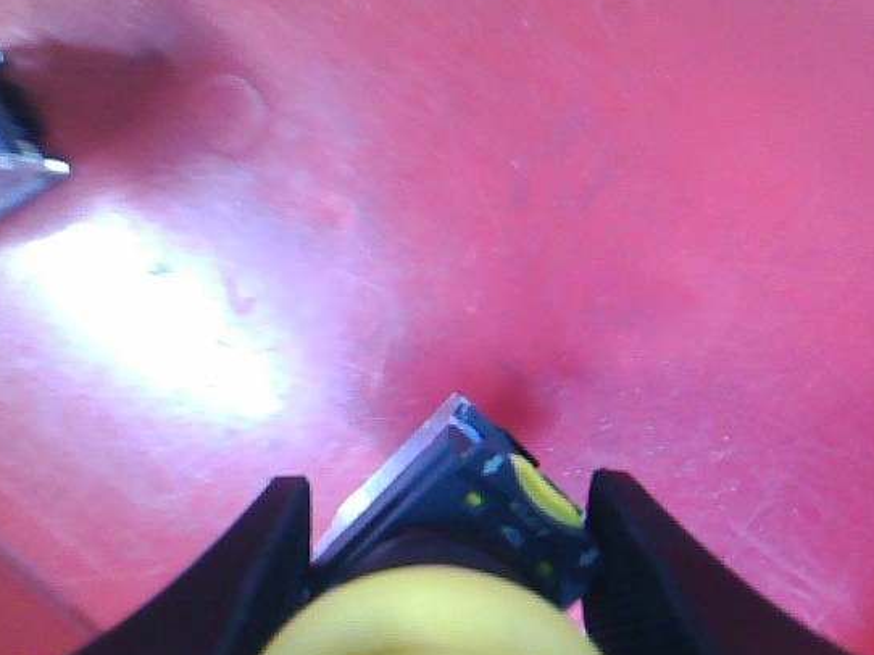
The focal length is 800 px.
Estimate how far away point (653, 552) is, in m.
0.097
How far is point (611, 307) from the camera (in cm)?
15.8
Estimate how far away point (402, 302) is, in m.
0.161
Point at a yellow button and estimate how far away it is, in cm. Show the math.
Location: (537, 486)
Endpoints: (513, 465), (580, 526)
Apparent size = sqrt((580 - 513)**2 + (526 - 465)**2) = 91 px
True size ~ 1.4 cm
Distance = focal length * true size / apparent size = 800 * 1.4 / 91 = 12.3 cm
